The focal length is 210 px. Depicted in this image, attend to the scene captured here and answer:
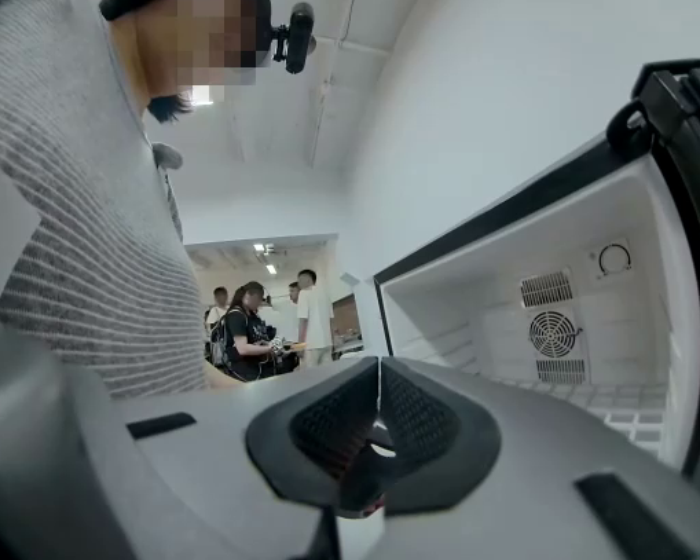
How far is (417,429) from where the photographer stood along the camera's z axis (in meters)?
0.076

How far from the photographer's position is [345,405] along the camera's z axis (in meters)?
0.083

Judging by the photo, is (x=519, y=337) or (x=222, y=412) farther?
(x=519, y=337)

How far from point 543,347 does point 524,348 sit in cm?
3.6

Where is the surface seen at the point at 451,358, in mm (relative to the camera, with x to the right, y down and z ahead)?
(210, 171, 398)

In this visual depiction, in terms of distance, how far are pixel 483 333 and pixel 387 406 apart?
36.0 centimetres

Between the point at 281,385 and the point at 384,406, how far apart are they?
2.27 inches

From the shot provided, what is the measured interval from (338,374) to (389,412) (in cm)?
3.9

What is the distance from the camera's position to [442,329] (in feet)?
1.335

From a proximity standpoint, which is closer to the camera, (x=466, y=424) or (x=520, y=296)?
(x=466, y=424)

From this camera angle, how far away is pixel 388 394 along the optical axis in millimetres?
100

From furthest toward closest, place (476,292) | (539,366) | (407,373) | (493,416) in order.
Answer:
(476,292) > (539,366) > (407,373) > (493,416)

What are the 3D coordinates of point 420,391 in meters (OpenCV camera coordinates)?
(0.027, 0.045, 0.076)

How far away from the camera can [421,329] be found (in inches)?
15.76

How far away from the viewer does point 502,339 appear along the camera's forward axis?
31.9cm

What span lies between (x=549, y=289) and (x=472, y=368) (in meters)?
0.236

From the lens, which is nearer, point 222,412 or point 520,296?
point 222,412

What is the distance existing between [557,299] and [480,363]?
20.8cm

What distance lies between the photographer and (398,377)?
0.091 m

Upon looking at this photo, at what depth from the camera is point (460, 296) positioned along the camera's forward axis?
0.414 metres

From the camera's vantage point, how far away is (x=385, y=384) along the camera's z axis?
102 mm

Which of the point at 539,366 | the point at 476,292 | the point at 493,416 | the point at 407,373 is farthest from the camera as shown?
the point at 476,292

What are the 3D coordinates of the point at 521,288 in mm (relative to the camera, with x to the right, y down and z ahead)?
(281, 20, 276)
